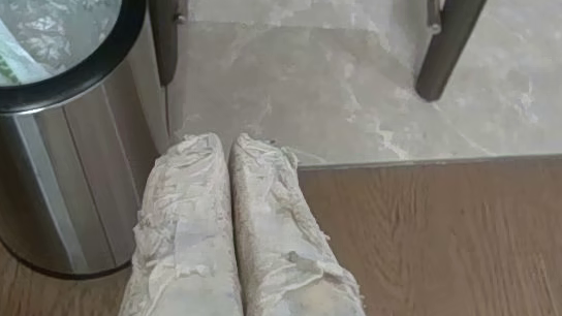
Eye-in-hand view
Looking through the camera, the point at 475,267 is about 0.811m away.
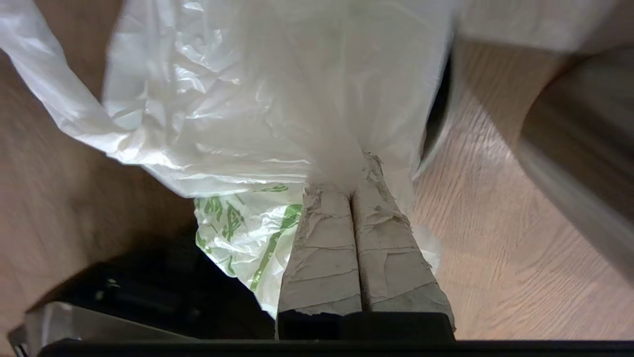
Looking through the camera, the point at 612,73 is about 0.360m away.
